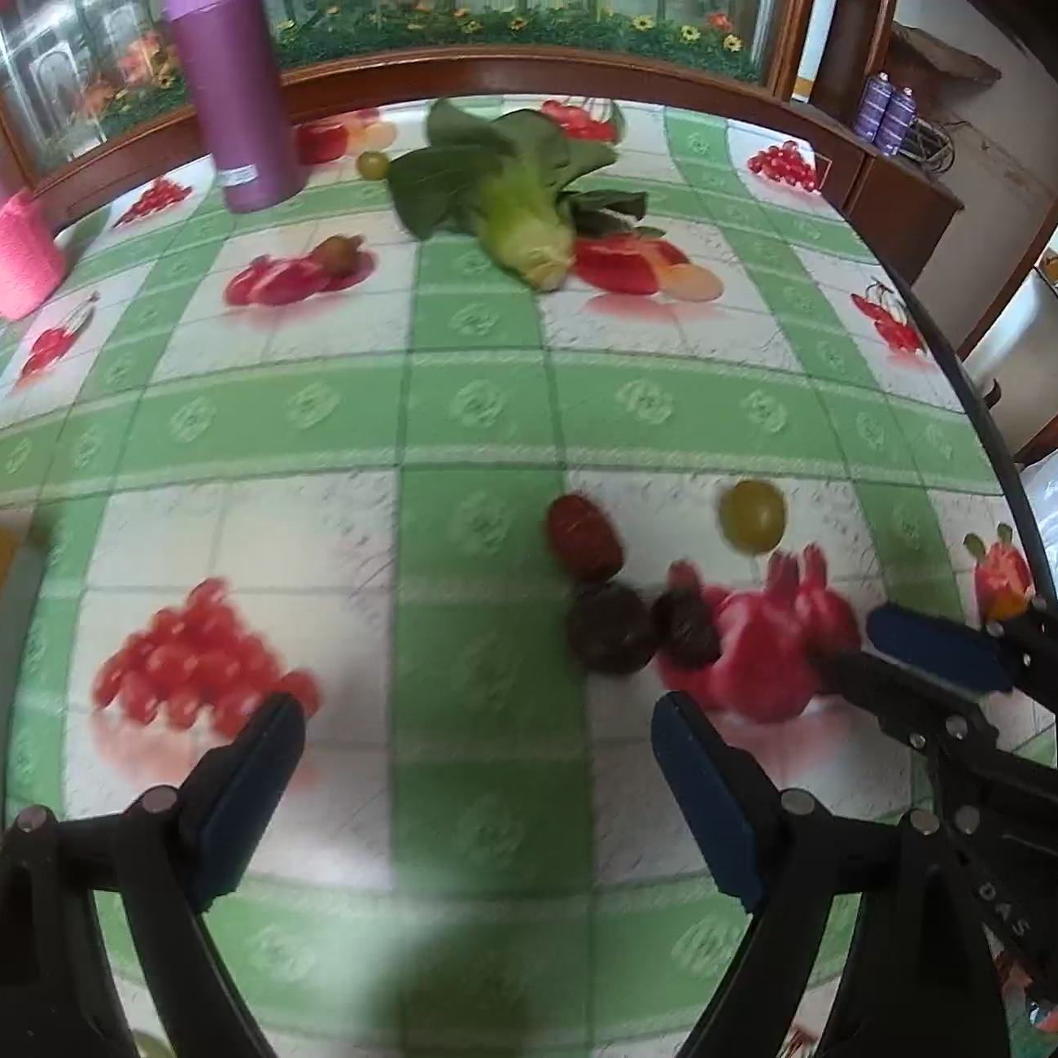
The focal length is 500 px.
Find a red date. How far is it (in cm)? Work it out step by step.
Location: (584, 534)
Edge pixels: (552, 554), (613, 523)
Span in pixels = sqrt((613 - 552)**2 + (554 - 523)**2) = 68 px
True span ~ 2.1 cm
Distance = focal length * true span / span in pixels = 500 * 2.1 / 68 = 15.4 cm
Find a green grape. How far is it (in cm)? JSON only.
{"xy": [752, 517], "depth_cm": 14.8}
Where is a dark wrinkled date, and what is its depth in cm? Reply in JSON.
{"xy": [684, 624], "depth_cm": 13.6}
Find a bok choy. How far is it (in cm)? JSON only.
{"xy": [516, 203], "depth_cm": 18.9}
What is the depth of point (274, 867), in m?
0.124
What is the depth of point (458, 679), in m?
0.146
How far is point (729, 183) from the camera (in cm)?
27.3
